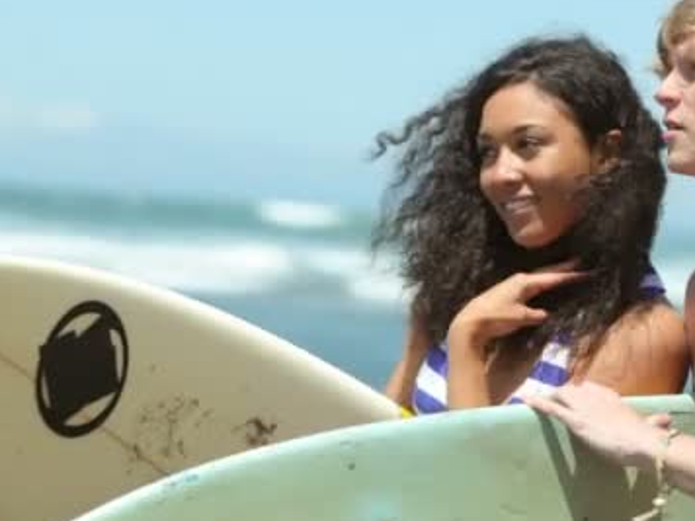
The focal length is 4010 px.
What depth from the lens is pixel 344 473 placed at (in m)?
5.62

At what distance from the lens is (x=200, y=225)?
51.3m

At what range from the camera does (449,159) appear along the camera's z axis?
24.0 feet

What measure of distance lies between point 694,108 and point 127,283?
2.98 m

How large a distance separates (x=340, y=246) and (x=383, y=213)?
39792 millimetres

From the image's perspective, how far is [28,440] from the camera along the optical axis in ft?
27.1

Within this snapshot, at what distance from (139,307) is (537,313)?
151cm

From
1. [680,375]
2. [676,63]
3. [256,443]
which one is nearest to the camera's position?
[676,63]

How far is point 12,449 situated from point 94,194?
51.1 meters

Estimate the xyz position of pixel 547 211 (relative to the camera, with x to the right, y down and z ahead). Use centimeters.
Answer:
(33, -8, 672)

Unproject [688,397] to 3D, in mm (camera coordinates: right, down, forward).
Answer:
(496, 199, 5840)

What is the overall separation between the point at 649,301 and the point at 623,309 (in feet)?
0.15

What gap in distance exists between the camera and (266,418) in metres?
7.57

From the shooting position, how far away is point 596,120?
6.79m

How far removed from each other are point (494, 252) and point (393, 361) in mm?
18840

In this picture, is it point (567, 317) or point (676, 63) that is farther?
point (567, 317)

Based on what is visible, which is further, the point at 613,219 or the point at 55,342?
the point at 55,342

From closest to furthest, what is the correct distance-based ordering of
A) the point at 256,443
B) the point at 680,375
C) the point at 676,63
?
the point at 676,63, the point at 680,375, the point at 256,443

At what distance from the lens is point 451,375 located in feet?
21.7

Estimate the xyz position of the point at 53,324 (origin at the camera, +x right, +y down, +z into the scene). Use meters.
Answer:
(-0.60, 0.13, 8.17)

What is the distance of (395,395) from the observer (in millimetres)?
7416

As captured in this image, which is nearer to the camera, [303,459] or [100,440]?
[303,459]

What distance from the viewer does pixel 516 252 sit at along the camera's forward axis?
715 cm
